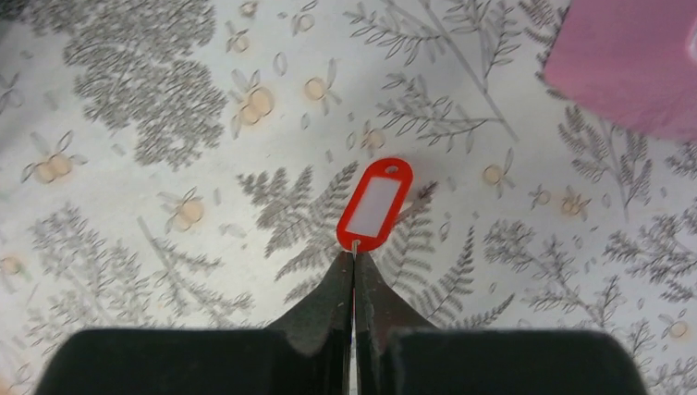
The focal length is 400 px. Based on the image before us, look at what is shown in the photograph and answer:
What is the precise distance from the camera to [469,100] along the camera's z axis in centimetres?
17.4

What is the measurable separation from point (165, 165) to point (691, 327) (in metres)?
0.276

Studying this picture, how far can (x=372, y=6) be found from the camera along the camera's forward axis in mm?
165

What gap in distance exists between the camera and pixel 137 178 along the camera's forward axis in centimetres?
18.2

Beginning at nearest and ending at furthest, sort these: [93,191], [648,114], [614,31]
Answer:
[614,31]
[648,114]
[93,191]

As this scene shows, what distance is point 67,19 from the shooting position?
0.166 metres

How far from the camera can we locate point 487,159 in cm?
18.1

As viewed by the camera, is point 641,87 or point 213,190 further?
point 213,190

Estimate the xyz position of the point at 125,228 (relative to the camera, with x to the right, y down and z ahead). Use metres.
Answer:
(-0.105, 0.015, 0.188)

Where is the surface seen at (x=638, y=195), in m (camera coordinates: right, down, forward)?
(0.137, -0.001, 0.185)

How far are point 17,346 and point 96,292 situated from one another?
5.5 centimetres

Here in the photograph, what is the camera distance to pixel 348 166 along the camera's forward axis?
0.181 metres

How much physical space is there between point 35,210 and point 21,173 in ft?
0.057

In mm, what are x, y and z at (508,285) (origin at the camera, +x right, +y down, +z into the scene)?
(80, 44, 196)

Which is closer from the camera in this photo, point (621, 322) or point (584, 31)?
point (584, 31)

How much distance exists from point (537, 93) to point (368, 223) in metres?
0.094

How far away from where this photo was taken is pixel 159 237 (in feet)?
0.621

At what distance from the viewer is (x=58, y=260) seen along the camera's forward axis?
19.2 centimetres

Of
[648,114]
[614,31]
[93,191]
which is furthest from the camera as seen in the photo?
[93,191]

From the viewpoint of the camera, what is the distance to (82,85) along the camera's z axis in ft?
0.566

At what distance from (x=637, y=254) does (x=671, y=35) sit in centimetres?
12.2

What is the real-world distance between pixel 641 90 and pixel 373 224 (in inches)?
4.18
